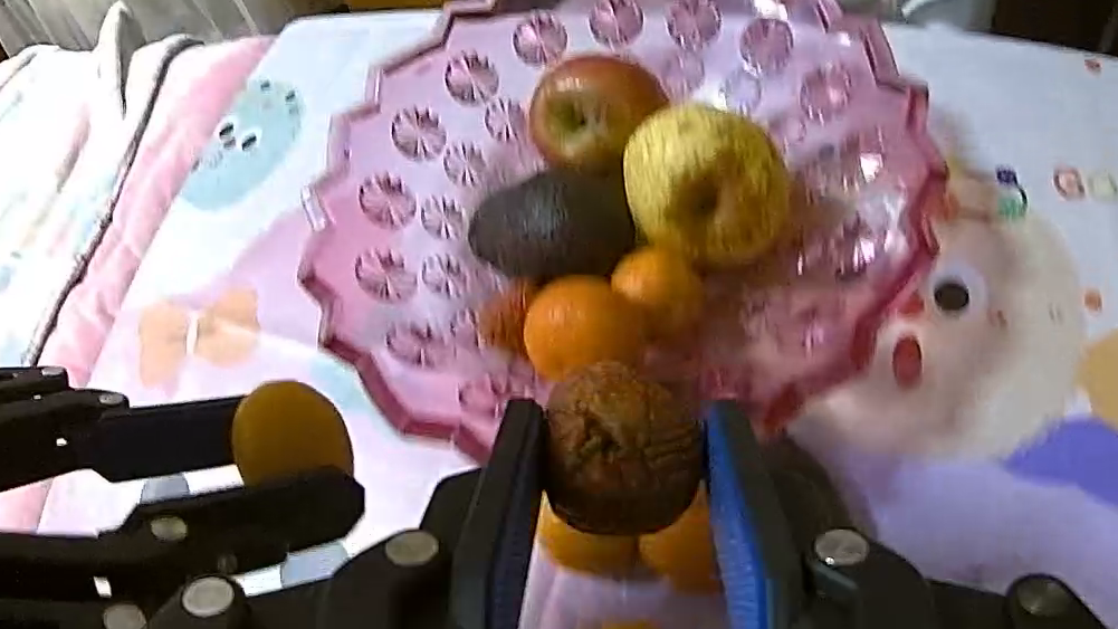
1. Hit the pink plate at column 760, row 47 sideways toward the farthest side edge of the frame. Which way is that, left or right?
Left.
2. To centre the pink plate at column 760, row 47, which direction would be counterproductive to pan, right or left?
Left.
